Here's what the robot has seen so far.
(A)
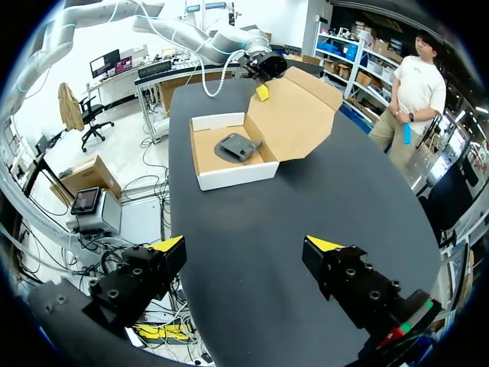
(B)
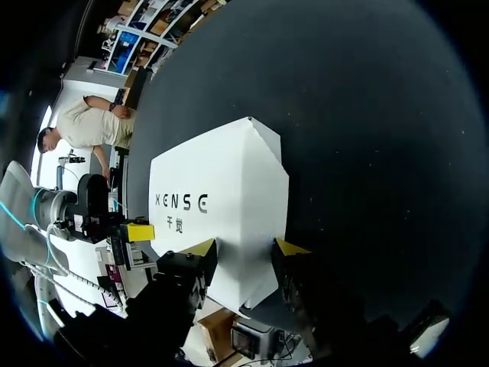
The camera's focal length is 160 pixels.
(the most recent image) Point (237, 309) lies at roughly 9.9 centimeters from the camera.
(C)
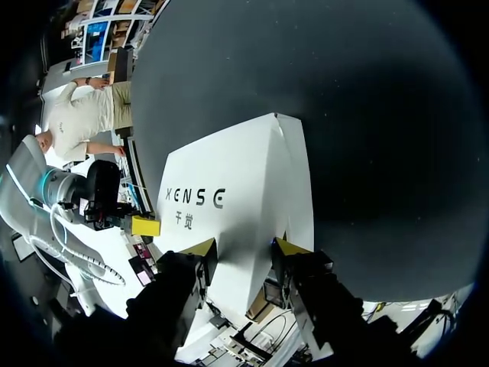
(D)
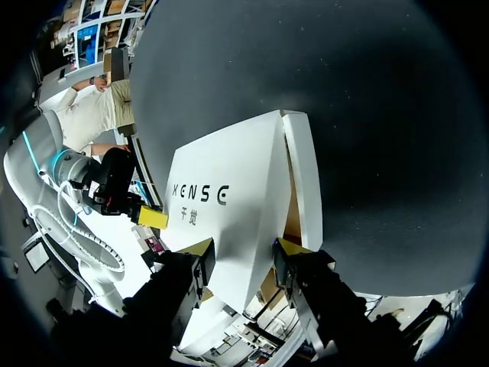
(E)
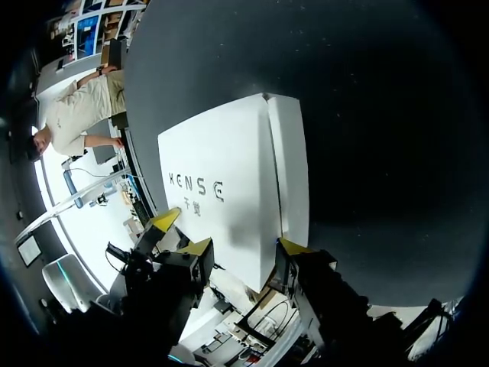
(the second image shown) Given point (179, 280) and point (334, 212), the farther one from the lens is point (334, 212).
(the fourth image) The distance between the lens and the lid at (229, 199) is 12.7 centimeters.
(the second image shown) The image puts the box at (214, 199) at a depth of 11.5 centimeters.
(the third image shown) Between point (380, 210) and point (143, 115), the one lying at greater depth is point (143, 115).
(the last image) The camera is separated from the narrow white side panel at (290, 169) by 9.6 centimeters.
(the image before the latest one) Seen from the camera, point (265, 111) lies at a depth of 15.0 centimeters.
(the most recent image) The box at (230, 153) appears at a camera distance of 10.2 centimeters.
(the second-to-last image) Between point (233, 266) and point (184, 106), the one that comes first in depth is point (233, 266).
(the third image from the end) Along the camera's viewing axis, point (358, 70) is 7.8 centimeters out.
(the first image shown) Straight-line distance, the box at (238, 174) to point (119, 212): 107.2 centimeters.
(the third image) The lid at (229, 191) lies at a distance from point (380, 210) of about 12.7 centimeters.
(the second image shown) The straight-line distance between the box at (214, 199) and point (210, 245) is 3.3 centimeters.
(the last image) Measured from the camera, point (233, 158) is 10.1 centimeters away.
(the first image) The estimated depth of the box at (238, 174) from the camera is 27.4 centimeters.
